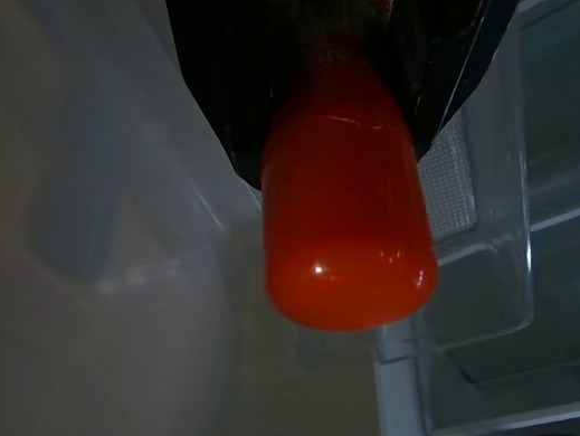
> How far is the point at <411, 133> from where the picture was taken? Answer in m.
Approximately 0.077 metres
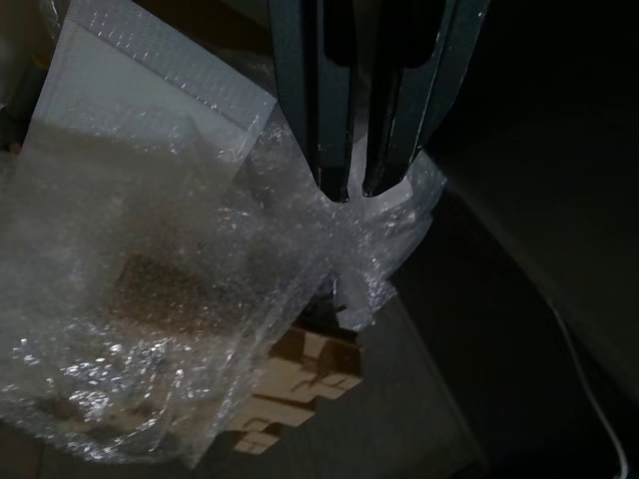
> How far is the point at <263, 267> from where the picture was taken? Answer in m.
Approximately 0.425 metres
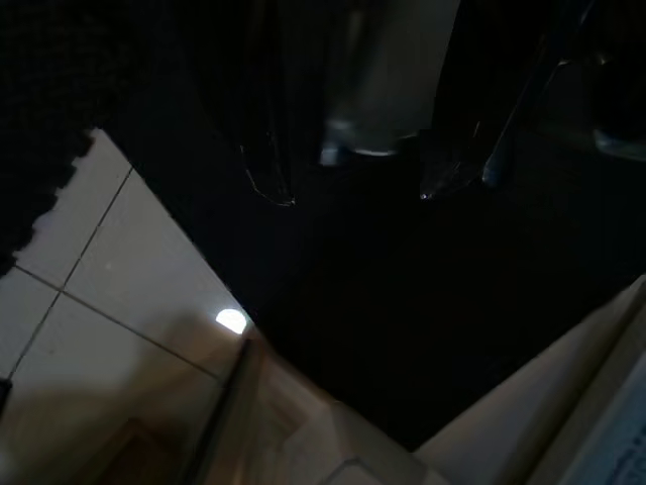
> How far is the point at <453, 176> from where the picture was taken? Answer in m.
Approximately 0.091 metres
